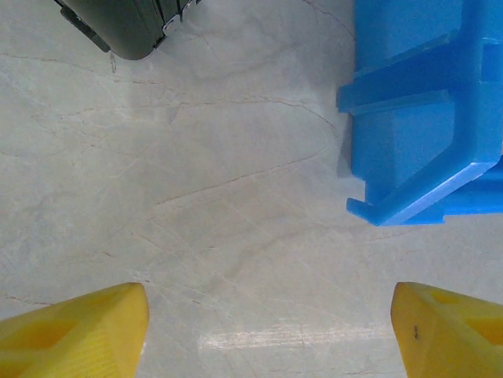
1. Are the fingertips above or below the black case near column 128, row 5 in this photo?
Below
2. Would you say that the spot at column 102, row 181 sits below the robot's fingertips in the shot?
No
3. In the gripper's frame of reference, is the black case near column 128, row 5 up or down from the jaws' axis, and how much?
Up 7.5 cm
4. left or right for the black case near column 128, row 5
Left
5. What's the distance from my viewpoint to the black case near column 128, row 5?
11.0 cm
